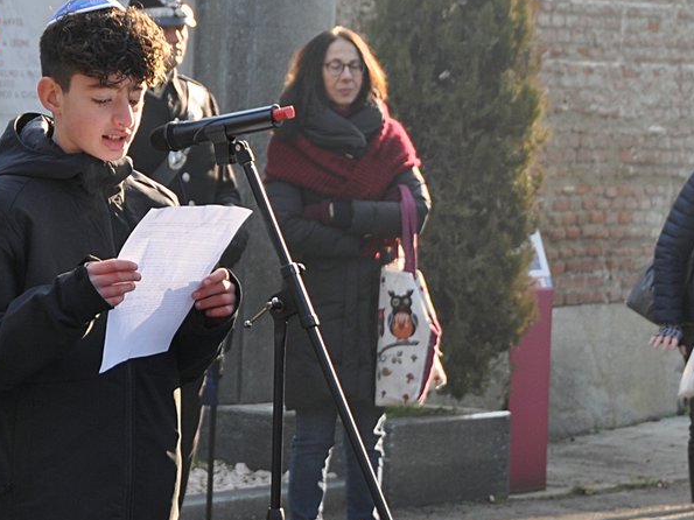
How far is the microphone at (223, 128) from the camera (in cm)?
394.7
